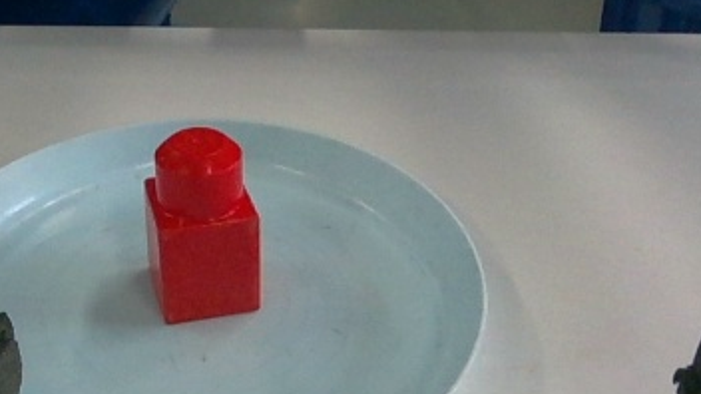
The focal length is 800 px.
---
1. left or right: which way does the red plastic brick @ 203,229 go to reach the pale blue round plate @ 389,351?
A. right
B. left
A.
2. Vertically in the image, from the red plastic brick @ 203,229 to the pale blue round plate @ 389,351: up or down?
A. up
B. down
B.
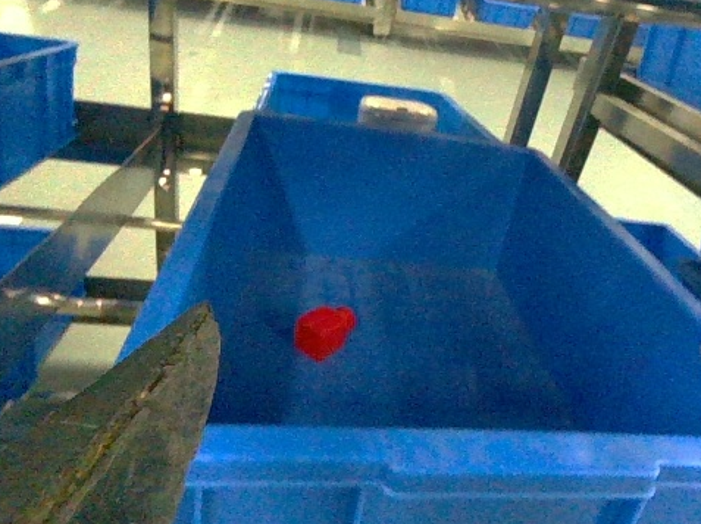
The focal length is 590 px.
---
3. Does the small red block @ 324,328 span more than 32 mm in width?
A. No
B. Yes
B.
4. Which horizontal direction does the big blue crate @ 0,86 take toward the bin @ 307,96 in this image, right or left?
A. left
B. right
B.
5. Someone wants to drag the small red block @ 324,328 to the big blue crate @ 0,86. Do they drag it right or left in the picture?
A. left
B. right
A.
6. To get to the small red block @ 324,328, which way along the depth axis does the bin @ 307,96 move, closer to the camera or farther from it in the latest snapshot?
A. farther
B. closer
B.
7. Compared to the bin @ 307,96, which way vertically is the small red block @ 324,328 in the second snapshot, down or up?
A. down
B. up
A.
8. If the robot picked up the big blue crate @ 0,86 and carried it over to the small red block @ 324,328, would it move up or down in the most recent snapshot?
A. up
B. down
B.
